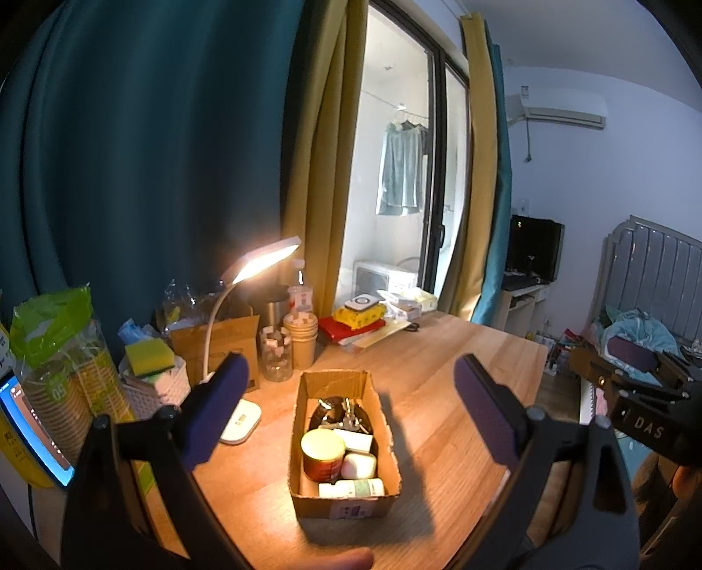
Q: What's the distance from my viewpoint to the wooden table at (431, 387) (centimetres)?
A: 52.2 cm
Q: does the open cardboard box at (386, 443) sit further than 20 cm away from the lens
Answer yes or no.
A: yes
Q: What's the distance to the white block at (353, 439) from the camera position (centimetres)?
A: 33.1 cm
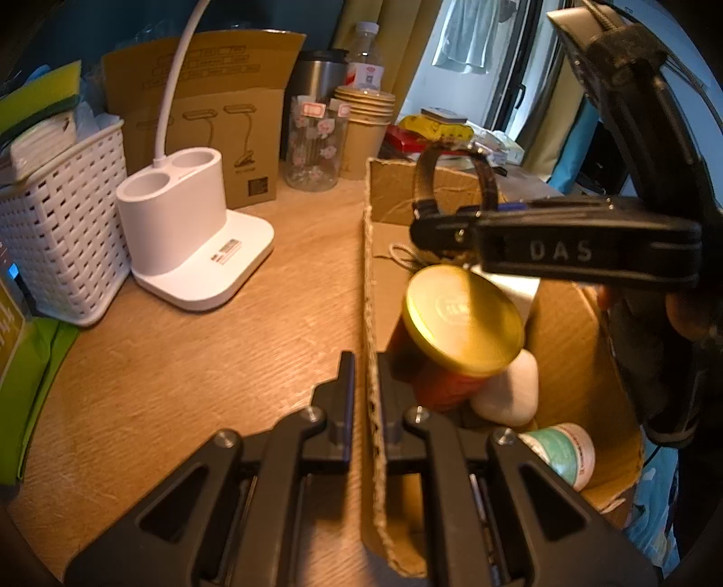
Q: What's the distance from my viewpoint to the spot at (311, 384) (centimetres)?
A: 14.2 cm
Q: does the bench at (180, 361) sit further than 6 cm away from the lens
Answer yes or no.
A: yes
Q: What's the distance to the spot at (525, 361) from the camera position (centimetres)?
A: 14.0 cm
